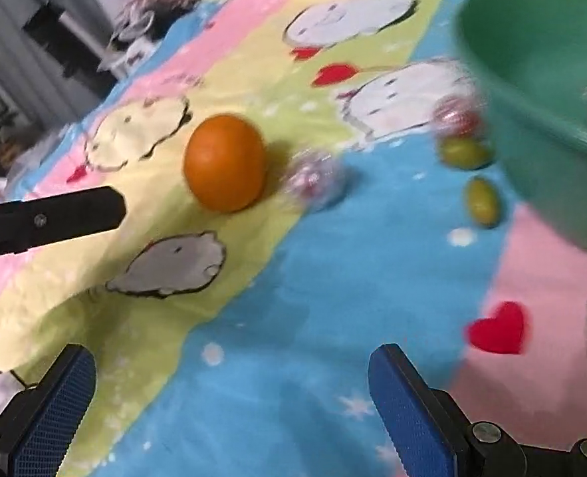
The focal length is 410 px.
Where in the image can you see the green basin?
(570,3)

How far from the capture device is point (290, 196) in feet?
0.770

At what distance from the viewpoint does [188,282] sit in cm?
23.4

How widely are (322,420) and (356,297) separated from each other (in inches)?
2.43

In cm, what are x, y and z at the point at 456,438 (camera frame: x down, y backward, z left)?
(4.1, -7.4, -3.5)

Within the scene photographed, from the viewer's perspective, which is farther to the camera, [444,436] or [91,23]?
[91,23]

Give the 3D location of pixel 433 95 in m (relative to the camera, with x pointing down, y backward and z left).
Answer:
(-0.101, -0.271, -0.103)

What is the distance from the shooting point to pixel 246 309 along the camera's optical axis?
208mm

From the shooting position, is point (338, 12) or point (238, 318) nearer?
point (238, 318)

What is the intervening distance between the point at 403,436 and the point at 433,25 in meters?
0.376

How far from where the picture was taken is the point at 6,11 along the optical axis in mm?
1335

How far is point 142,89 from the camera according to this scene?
484 mm

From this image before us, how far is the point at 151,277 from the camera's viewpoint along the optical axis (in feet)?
0.803

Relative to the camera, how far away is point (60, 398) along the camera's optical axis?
8.1cm

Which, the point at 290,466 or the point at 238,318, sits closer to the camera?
the point at 290,466

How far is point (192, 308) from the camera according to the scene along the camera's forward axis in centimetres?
21.5

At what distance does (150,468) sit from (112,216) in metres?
0.116

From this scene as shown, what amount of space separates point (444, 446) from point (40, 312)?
299 millimetres
